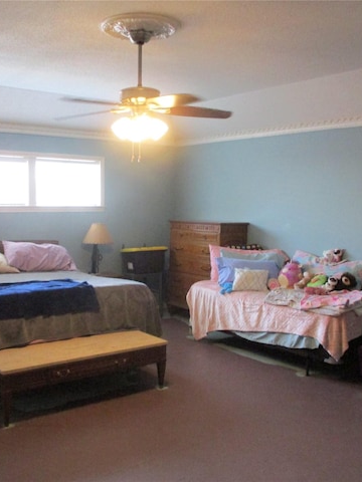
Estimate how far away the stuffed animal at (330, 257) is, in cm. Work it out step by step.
Edges: (319, 257), (343, 257)
True size ≈ 23.8 cm
Size in the image = 343 − 319 = 24 px
Focal length ≈ 500 px
Depth = focal length × true size / size in the image = 500 × 23.8 / 24 = 495.8 cm
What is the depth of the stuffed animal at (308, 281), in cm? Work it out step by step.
Edges: (296, 283), (325, 283)
True size ≈ 28.5 cm
Size in the image = 325 − 296 = 29 px
Depth = focal length × true size / size in the image = 500 × 28.5 / 29 = 491.4 cm
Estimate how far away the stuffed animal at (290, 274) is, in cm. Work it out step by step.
Edges: (290, 260), (290, 288)
True size ≈ 27.4 cm
Size in the image = 288 − 260 = 28 px
Depth = focal length × true size / size in the image = 500 × 27.4 / 28 = 489.3 cm
